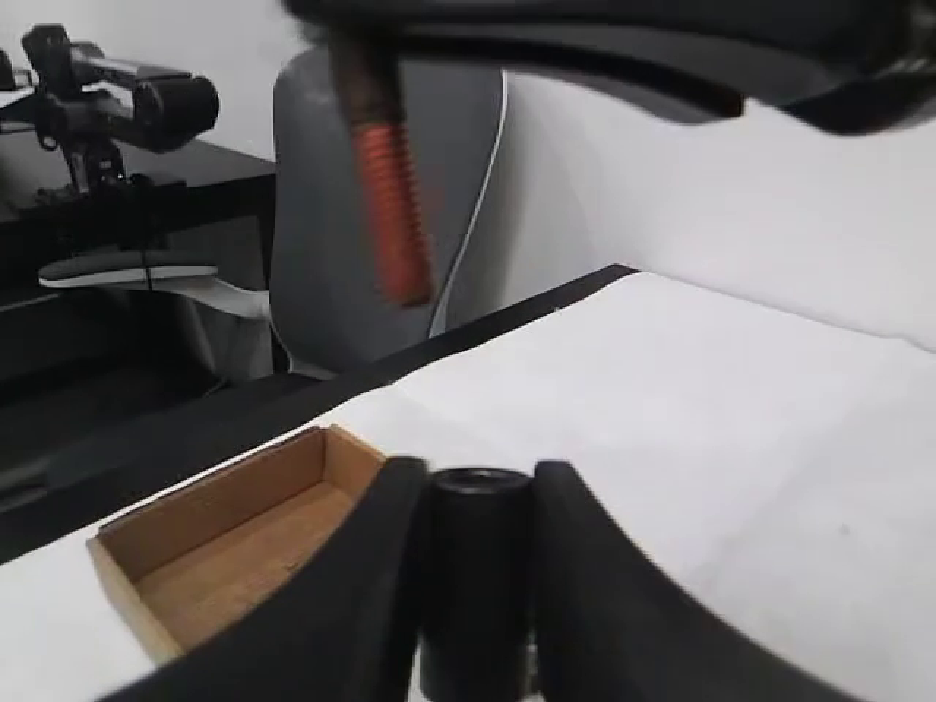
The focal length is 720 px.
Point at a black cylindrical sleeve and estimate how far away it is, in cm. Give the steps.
Position in the image: (476, 585)
Endpoints: (427, 584), (531, 586)
Size in the image = √((531 − 427)² + (586 − 584)²) = 104 px
Actual size ≈ 1.5 cm
Distance = focal length × actual size ÷ size in the image = 720 × 1.5 ÷ 104 = 10.4 cm
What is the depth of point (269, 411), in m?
0.579
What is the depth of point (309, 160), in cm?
109.3
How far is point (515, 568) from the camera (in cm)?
10.2
